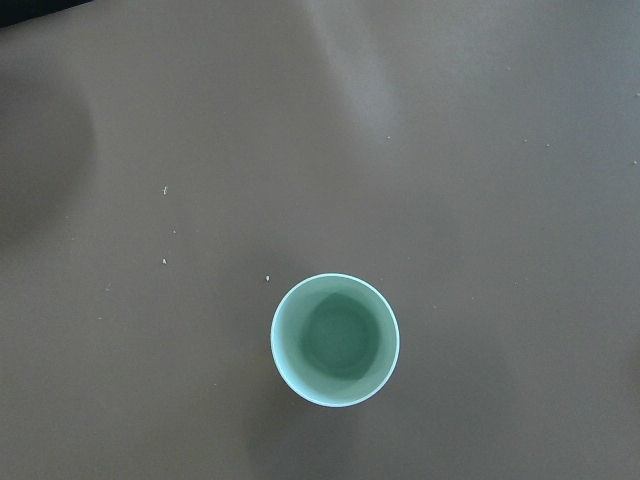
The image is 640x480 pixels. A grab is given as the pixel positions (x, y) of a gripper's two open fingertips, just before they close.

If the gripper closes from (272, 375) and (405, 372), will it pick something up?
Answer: Yes

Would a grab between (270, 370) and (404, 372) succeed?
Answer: Yes

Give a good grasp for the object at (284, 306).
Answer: [[334, 269], [337, 411]]

